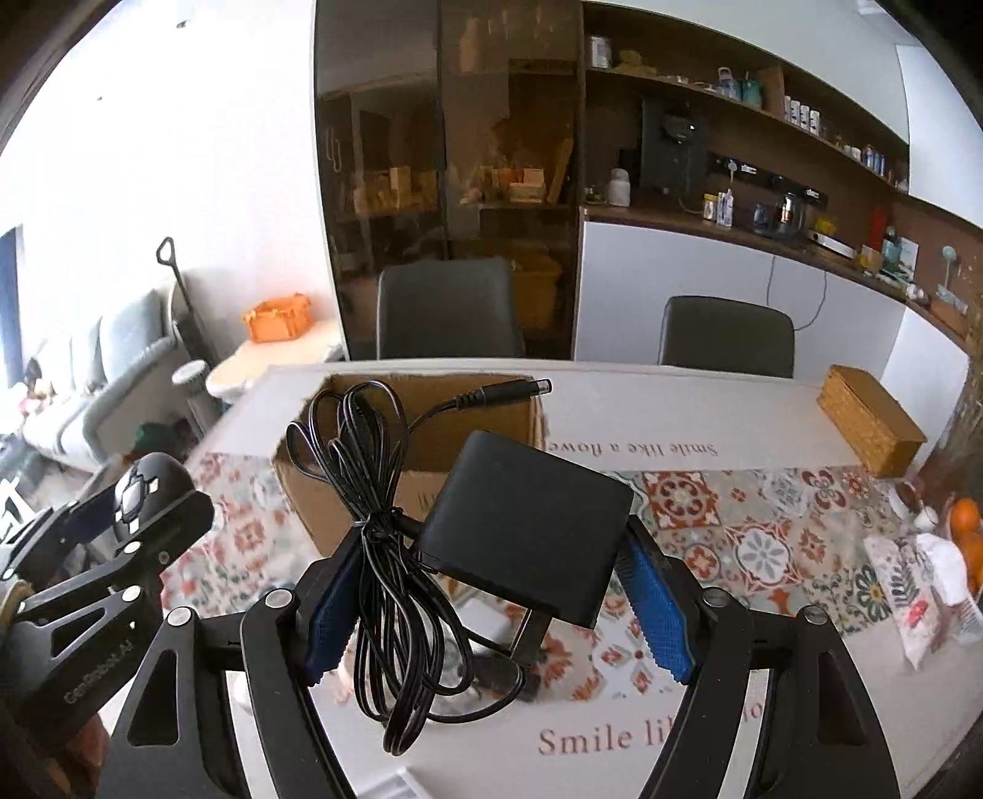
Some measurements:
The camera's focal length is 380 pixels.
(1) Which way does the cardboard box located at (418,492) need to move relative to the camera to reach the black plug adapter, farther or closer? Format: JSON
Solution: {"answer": "closer"}
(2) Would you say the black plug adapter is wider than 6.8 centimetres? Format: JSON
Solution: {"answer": false}
